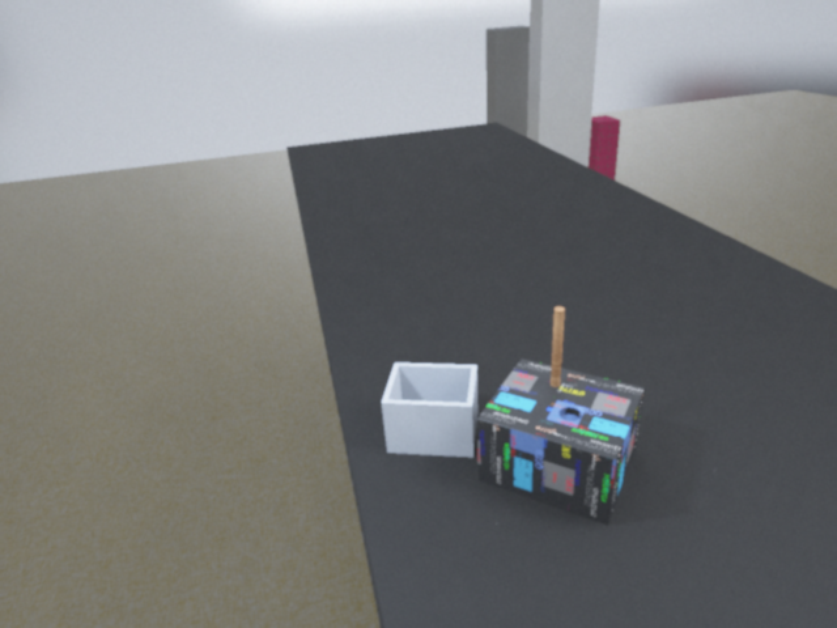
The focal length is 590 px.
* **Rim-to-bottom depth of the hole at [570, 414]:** 0.007 m
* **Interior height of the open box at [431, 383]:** 0.048 m
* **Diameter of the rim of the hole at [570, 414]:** 0.016 m
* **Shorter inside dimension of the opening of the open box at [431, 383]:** 0.050 m
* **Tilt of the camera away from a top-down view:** 62 deg
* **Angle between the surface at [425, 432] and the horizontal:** 90 deg
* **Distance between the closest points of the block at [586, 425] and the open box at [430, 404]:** 0.015 m
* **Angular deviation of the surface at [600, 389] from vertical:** 90 deg
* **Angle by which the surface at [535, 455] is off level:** 90 deg
